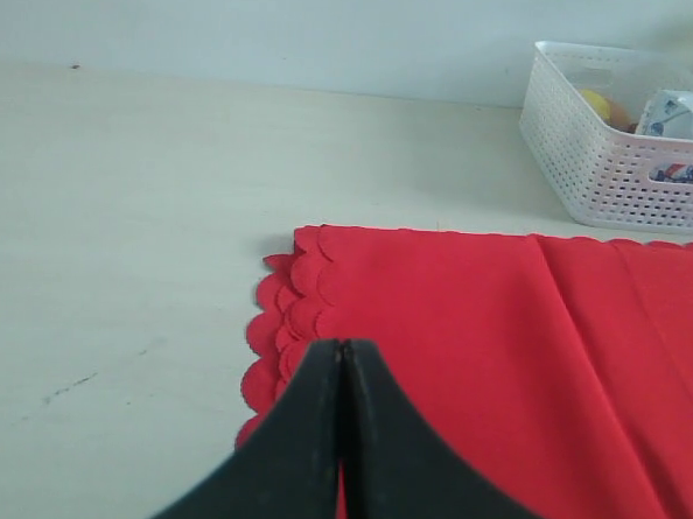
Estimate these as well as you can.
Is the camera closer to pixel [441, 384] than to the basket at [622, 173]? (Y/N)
Y
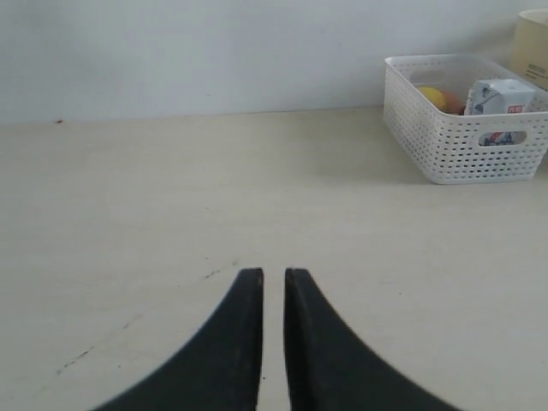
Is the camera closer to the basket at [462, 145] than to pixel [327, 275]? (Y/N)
N
